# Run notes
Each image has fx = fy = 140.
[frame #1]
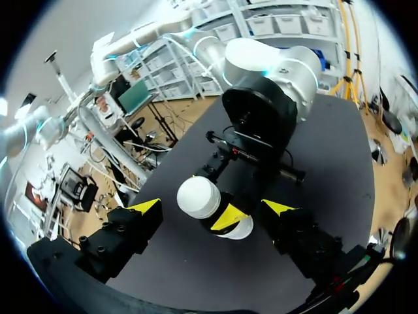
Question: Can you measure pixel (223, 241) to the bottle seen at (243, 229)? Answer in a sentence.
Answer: I get 8.0 cm.

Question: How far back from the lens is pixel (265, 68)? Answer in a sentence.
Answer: That's 22.6 cm.

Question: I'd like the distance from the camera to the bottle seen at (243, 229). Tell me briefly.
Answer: About 20.7 cm from the camera.

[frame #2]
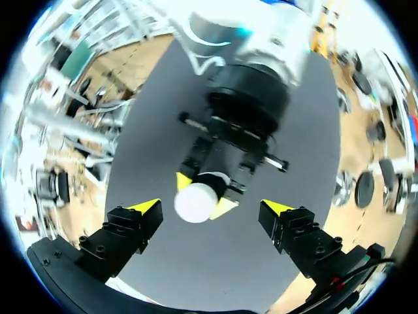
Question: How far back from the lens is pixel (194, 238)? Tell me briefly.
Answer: Estimated at 31.0 cm.

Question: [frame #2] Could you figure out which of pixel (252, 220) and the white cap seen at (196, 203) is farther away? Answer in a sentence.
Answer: Pixel (252, 220) is the farther one.

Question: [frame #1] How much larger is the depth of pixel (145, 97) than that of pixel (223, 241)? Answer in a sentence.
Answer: It's 111.8 cm deeper.

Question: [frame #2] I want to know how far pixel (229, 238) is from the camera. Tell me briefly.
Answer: Looks like 29.5 cm.

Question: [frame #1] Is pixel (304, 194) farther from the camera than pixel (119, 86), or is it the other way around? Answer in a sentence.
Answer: Pixel (119, 86) is further.

